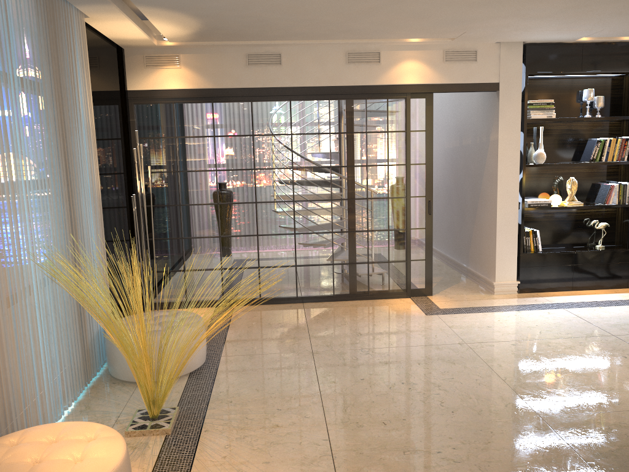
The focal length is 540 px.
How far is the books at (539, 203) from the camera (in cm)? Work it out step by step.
Edge pixels: (524, 202), (551, 201)
Real size ≈ 29.4 cm
Size in pixels = √((551 − 524)² + (202 − 201)²) = 27 px
Depth = focal length × real size ÷ size in pixels = 540 × 29.4 ÷ 27 = 588.0 cm
